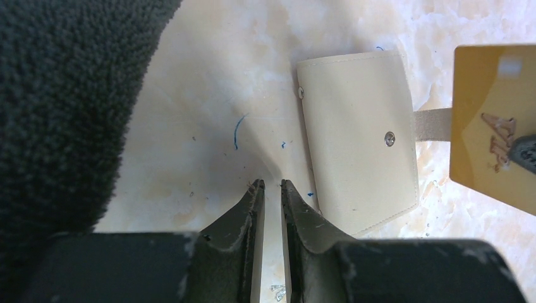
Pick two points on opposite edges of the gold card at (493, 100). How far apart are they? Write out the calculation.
Real size ≈ 8.2 cm
Edges: (493, 45), (493, 197)
Size in pixels = 197 - 45 = 152 px
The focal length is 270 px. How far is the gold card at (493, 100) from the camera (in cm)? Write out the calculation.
Depth = focal length × real size / size in pixels = 270 × 8.2 / 152 = 14.6 cm
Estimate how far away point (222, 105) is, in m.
0.143
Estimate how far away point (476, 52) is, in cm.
13.5
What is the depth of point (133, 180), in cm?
13.1
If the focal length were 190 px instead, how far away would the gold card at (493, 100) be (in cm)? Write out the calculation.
Depth = focal length × real size / size in pixels = 190 × 8.2 / 152 = 10.2 cm
